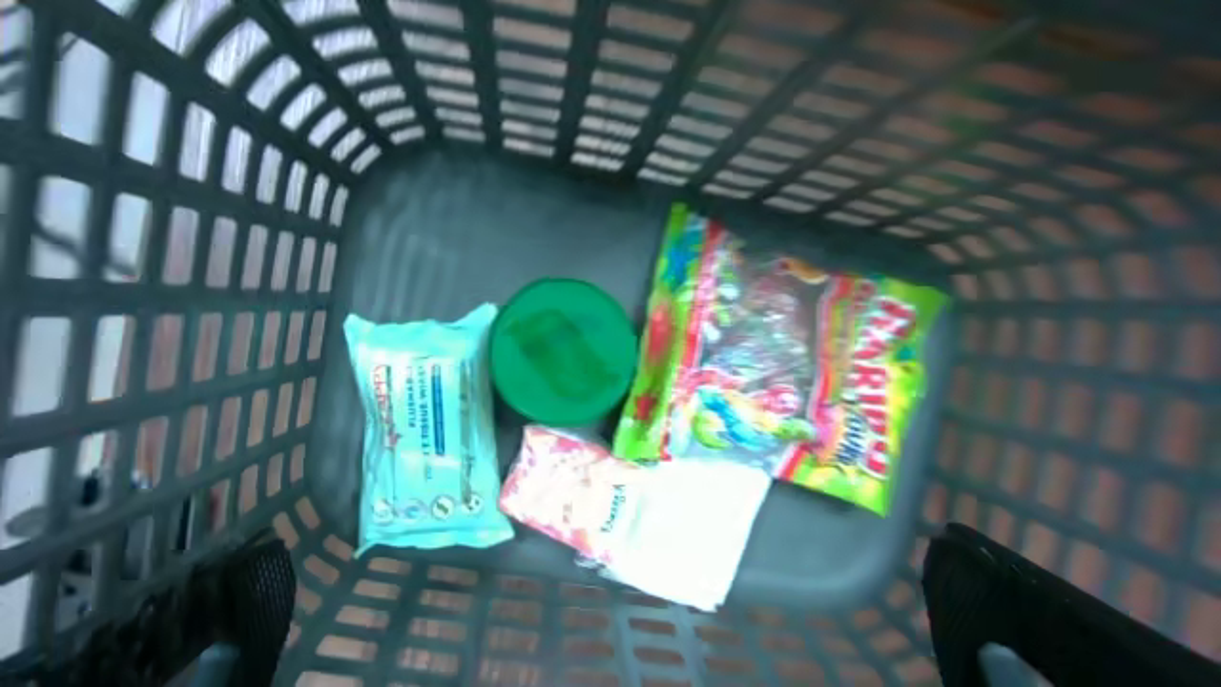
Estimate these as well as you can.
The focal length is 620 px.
Can the hand, opened 0.1m, get around the round green lid at [563, 353]? Answer yes or no. yes
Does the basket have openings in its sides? Yes, it does.
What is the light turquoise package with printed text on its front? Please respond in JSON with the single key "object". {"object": "pack of flushable wipes"}
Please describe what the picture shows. The picture shows the inside of a dark plastic basket with slotted sides, holding a pack of wipes, a round green object, a colourful Haribo bag and a pink and white packet, with two dark gripper fingers at the lower edges.
